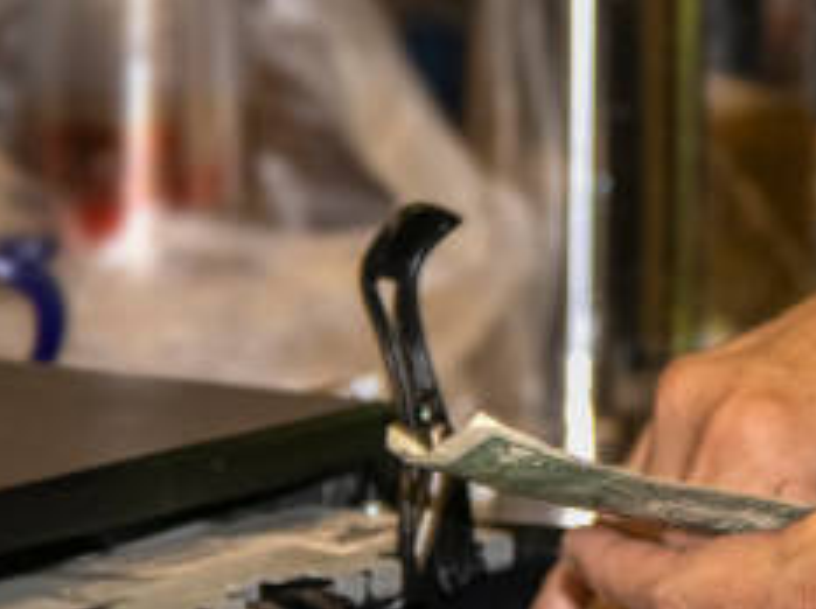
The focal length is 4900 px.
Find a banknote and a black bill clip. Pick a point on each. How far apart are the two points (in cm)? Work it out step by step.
Banknote: at (586, 481), depth ≈ 111.6 cm
Black bill clip: at (418, 404), depth ≈ 120.6 cm
Difference in the image plane ≈ 4.6 cm
Depth difference = 120.6 - 111.6 = 9.0 cm
Total distance = √(difference in the image plane² + depth difference²) = √(4.6² + 9.0²) = 10.1 cm
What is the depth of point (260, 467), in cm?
122.7
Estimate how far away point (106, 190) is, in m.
1.802
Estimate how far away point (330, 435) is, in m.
1.250
